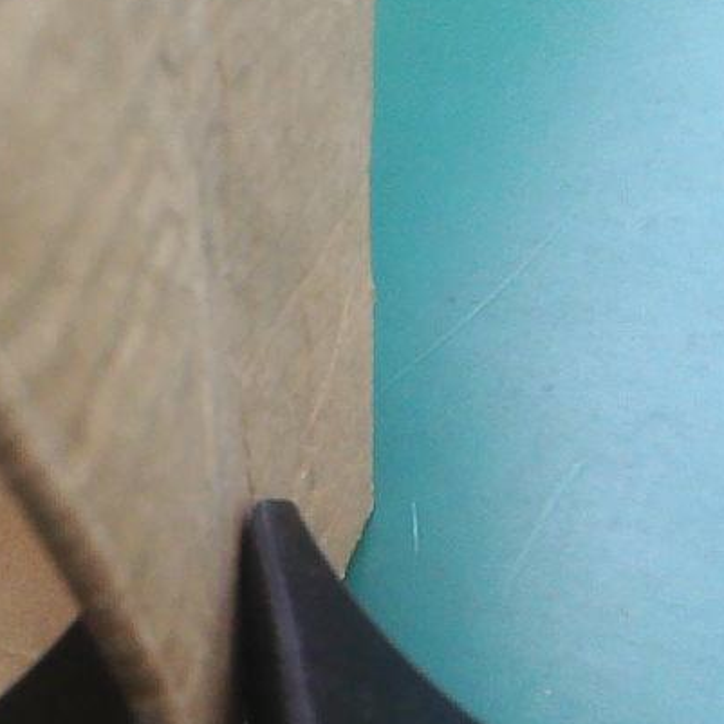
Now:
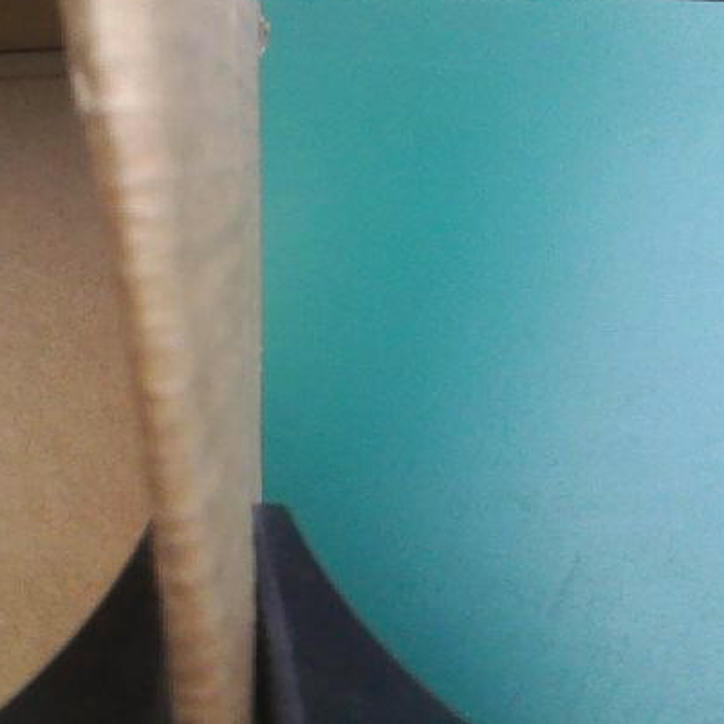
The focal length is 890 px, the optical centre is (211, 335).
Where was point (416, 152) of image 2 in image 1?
out of view
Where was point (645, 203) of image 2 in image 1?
out of view
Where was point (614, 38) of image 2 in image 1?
out of view
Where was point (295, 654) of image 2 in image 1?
on the gripper
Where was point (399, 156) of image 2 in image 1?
out of view
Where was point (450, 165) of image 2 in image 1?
out of view
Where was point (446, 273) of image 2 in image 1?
out of view
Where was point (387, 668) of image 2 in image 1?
on the gripper
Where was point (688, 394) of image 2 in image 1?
out of view
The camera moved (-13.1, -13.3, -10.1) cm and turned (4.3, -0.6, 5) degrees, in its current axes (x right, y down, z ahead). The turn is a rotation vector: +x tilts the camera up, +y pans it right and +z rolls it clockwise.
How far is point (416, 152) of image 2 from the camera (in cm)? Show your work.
In image 1: out of view, so can't triangulate
Depth ≈ 45.8 cm
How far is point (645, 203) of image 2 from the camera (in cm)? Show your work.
In image 1: out of view, so can't triangulate
Depth ≈ 39.8 cm
